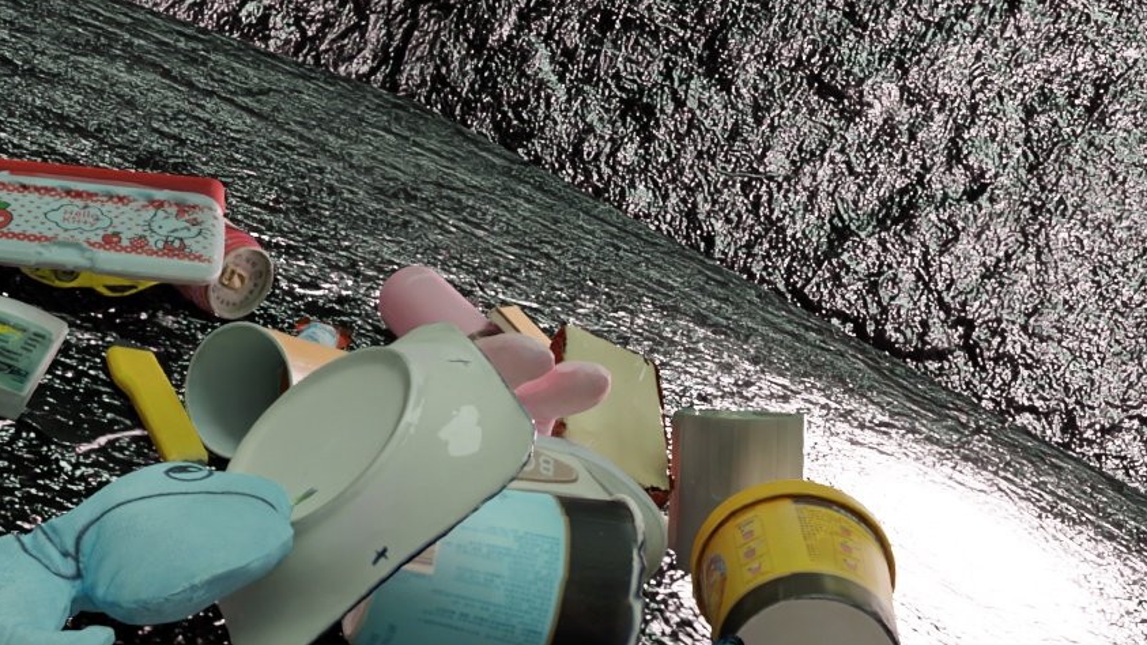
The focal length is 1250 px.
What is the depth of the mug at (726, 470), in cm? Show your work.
Edges: (688, 407), (688, 570)
Physical span across the view ≈ 10.8 cm
Apparent span = 570 − 407 = 163 px
Depth = focal length × physical span / apparent span = 1250 × 10.8 / 163 = 82.8 cm
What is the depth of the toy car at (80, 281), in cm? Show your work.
Edges: (21, 269), (147, 289)
Physical span across the view ≈ 8.9 cm
Apparent span = √((147 − 21)² + (289 − 269)²) = 128 px
Depth = focal length × physical span / apparent span = 1250 × 8.9 / 128 = 86.9 cm
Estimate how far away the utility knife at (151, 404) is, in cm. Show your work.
Edges: (120, 345), (191, 462)
Physical span across the view ≈ 7.9 cm
Apparent span = √((191 − 120)² + (462 − 345)²) = 137 px
Depth = focal length × physical span / apparent span = 1250 × 7.9 / 137 = 72.1 cm
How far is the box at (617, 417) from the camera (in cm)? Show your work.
Edges: (561, 327), (664, 504)
Physical span across the view ≈ 14.4 cm
Apparent span = √((664 − 561)² + (504 − 327)²) = 205 px
Depth = focal length × physical span / apparent span = 1250 × 14.4 / 205 = 87.8 cm
